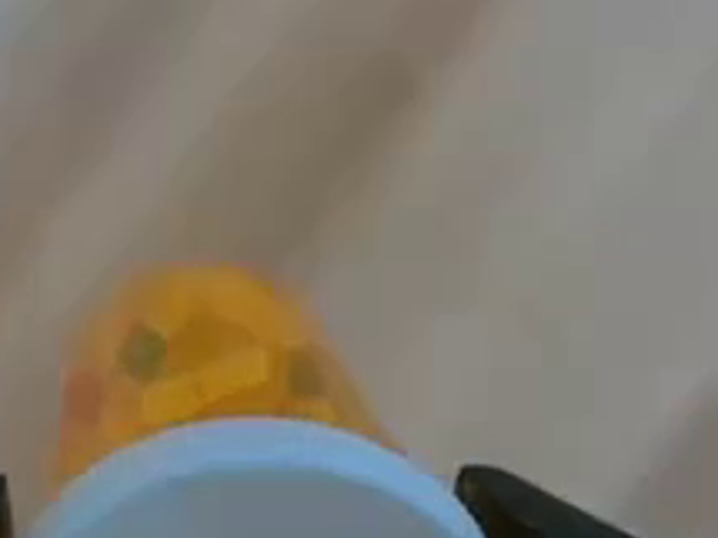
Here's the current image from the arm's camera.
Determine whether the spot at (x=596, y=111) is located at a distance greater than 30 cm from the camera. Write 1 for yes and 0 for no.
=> 0
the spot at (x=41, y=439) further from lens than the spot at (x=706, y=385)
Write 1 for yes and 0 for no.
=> 0
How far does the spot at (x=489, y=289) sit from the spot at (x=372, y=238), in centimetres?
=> 2.7 cm
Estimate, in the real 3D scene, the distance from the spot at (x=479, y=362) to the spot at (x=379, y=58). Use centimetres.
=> 6.6 cm
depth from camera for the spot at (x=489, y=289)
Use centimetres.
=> 23.3 cm
